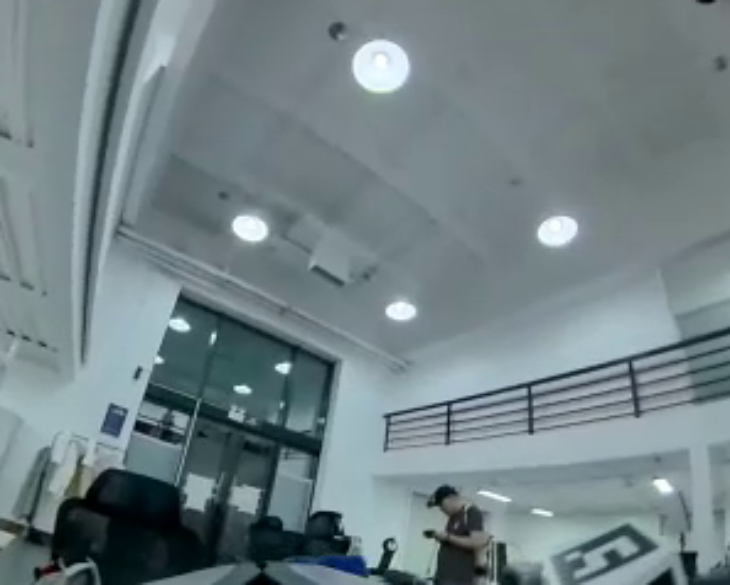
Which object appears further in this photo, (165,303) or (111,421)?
(165,303)

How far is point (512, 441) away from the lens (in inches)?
204.06

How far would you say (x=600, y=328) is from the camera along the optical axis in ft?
17.245

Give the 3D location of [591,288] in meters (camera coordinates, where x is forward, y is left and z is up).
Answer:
(5.754, -3.514, 0.177)

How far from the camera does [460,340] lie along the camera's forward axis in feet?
23.361

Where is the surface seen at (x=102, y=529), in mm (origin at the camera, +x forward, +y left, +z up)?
(812, 818, -744)

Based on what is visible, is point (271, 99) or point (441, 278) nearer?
point (271, 99)

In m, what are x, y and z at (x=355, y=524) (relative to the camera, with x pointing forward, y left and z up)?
(5.608, -0.011, -3.935)

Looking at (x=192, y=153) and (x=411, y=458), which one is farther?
(x=411, y=458)

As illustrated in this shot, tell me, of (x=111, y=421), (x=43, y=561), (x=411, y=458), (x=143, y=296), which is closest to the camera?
(x=43, y=561)

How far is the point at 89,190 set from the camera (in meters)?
1.767

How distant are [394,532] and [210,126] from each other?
24.276 feet

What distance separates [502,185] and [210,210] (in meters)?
4.551

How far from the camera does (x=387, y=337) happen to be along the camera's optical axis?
8045 millimetres

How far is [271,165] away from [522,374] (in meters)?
4.922

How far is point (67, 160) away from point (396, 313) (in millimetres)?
5577

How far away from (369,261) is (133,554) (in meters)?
6.067

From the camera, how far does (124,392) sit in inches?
170.68

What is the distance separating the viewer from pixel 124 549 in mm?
811

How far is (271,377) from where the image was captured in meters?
6.294

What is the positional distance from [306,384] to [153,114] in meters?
4.998

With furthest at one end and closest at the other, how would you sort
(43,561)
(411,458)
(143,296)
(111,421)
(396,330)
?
(396,330) > (411,458) > (143,296) > (111,421) > (43,561)

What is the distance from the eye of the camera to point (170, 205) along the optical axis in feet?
19.353
